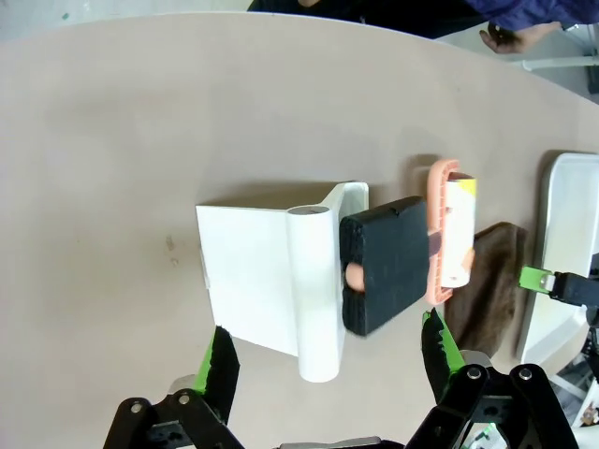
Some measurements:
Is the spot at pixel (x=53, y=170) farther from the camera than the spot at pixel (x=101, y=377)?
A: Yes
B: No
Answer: B
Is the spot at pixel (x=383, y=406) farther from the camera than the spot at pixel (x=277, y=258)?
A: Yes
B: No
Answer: A
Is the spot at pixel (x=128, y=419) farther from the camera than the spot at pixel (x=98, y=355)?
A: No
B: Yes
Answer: A
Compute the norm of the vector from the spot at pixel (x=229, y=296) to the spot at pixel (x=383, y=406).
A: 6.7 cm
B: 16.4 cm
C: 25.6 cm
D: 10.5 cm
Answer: C
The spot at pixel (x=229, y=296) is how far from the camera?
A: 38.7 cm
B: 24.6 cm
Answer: B
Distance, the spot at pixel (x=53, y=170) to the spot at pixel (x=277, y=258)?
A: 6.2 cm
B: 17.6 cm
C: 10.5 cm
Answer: B
